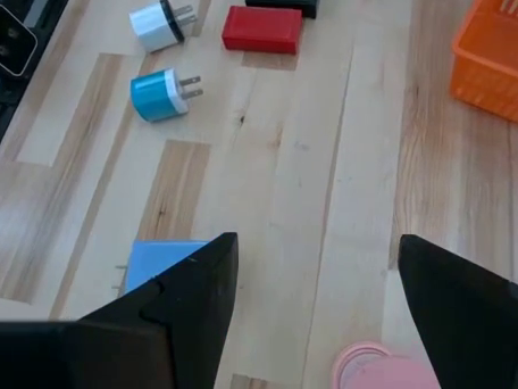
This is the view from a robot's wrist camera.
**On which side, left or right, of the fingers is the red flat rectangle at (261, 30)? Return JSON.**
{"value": "left"}

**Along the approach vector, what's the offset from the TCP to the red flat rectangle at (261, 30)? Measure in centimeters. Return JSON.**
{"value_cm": 22.9}

